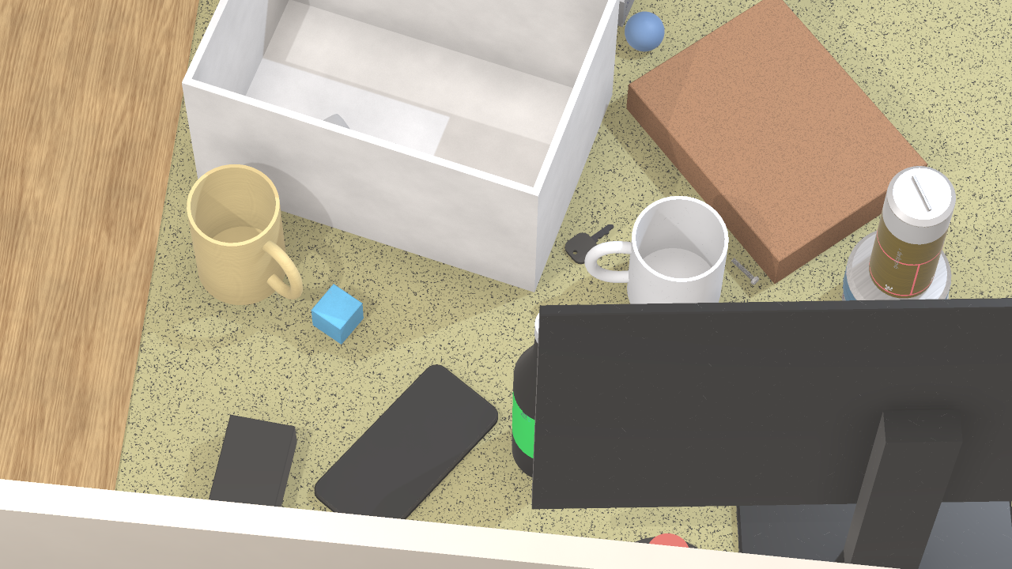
Question: Which one is deeper in the image, the point at 84,28 or the can at 911,232?
Answer: The point at 84,28, I'd say.

Question: Guess how far the point at 141,297 is from the lens.
Answer: I'd say 3.38 metres.

Question: How far from the camera would you say the box at 772,136 is?
Answer: Roughly 2.61 metres.

Question: Quick one: depth of the key at 584,243?
Answer: The key at 584,243 sits about 2.61 metres away.

Question: Camera-to-point at 476,194 range?
Answer: Depth: 2.47 metres.

Question: Okay, how far behind the point at 655,232 does the point at 161,167 sit?
Answer: 0.88 metres, approximately.

Question: How much is the distance from the key at 584,243 to the can at 911,232?
Answer: roughly 0.32 metres

Question: More than 3 metres between the camera and the point at 583,92? Return a boolean.
Answer: False

